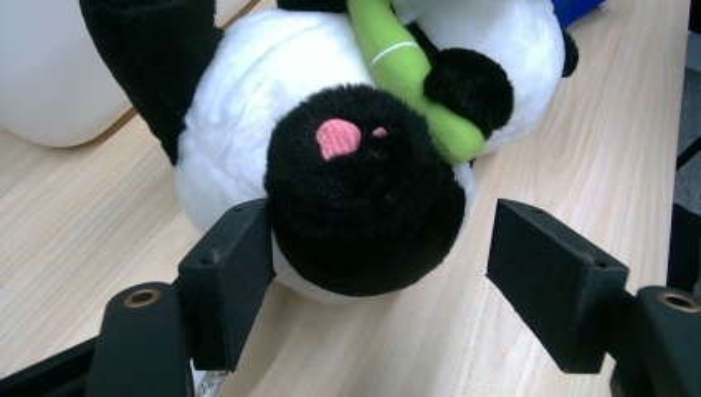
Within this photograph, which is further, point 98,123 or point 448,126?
point 98,123

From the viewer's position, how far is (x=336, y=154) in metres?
0.107

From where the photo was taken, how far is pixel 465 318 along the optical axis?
184mm

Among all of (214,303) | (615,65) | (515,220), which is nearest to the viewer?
(214,303)

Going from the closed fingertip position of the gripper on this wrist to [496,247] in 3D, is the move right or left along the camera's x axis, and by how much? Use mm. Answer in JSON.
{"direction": "right", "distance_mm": 34}

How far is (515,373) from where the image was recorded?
0.171 meters

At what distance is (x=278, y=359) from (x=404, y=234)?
0.108 meters

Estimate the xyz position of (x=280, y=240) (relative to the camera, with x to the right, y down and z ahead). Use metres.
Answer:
(-0.020, 0.012, 0.104)

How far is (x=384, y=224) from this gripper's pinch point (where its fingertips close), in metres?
0.007

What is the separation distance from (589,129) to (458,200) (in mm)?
189

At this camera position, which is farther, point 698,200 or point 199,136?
point 698,200

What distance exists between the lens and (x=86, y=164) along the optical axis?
23.3cm

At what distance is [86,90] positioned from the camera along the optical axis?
21.3 centimetres

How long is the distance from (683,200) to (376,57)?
1216 mm

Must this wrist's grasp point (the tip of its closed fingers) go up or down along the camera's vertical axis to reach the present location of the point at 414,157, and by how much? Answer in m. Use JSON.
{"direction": "up", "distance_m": 0.019}

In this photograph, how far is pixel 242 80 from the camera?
0.128 meters

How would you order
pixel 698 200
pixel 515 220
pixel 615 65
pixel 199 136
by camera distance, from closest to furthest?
pixel 515 220 → pixel 199 136 → pixel 615 65 → pixel 698 200

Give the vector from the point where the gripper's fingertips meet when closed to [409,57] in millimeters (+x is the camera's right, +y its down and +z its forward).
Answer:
(9, -53, 2)

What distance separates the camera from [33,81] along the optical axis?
190mm

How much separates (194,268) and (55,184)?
22.5cm

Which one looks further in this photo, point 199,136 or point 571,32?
point 571,32

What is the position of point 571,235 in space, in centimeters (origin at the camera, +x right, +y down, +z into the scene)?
(4.9, 0.8, 8.0)

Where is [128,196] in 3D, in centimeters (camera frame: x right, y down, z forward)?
(-13.8, -0.2, 22.1)

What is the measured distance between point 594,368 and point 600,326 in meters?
0.010

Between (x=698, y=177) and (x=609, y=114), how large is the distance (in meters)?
1.072

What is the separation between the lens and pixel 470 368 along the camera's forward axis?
0.565 feet

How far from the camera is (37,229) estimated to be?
8.29 inches
